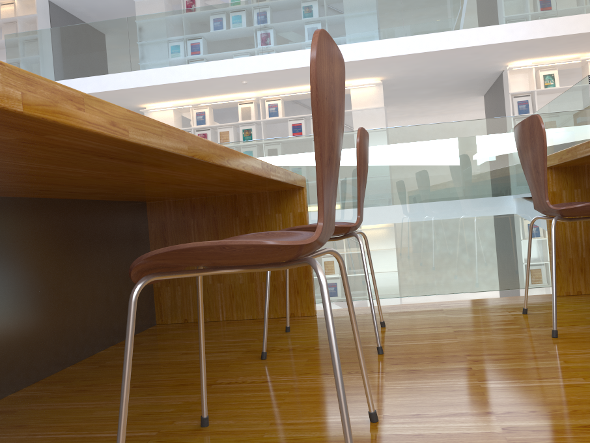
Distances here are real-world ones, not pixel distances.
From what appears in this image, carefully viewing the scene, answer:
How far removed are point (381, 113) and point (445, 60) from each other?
120 cm

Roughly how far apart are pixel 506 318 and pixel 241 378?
1.05 metres

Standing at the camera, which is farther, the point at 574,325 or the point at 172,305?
the point at 172,305

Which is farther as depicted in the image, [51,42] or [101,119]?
[51,42]

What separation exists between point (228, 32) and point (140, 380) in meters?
6.62

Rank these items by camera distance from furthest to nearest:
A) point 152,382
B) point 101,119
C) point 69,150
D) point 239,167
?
1. point 152,382
2. point 239,167
3. point 69,150
4. point 101,119

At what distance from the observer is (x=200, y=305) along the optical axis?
3.88 feet

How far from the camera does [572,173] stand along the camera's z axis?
2451 millimetres

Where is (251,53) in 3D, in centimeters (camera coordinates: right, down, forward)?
(-57, -219, 754)

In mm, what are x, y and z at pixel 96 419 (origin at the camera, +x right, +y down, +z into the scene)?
(-461, 459, 1348)

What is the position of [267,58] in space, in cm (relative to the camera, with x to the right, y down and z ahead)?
(-34, -208, 739)

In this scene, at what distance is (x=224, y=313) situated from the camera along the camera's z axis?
2.56 m

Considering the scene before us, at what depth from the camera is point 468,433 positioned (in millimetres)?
1072

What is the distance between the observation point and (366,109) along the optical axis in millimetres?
8382

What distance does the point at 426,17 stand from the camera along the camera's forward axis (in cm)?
715

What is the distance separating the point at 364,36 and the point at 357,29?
13 centimetres

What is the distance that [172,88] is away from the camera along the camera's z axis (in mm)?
7897

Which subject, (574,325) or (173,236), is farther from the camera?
(173,236)

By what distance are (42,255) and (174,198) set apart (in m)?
0.78

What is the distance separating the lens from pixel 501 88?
28.2 feet

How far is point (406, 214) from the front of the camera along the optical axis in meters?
2.58

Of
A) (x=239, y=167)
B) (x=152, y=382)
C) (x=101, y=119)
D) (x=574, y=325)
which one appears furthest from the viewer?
(x=574, y=325)

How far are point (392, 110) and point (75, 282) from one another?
31.6 feet
